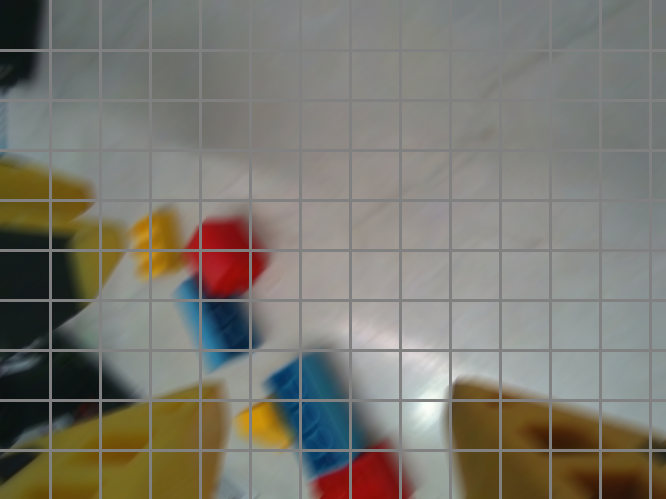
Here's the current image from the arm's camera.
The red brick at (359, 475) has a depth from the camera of 8.7 inches.
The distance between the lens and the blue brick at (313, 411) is 9.3 inches.
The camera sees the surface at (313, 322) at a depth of 10.1 inches.
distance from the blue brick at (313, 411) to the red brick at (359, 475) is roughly 1.6 inches
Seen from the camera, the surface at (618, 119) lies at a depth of 6.3 inches.
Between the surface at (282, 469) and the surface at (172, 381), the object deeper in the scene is the surface at (172, 381).
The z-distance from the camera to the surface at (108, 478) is 2.2 inches.
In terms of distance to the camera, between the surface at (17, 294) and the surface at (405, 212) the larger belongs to the surface at (405, 212).
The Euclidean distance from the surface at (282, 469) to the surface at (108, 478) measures 10.1 inches.
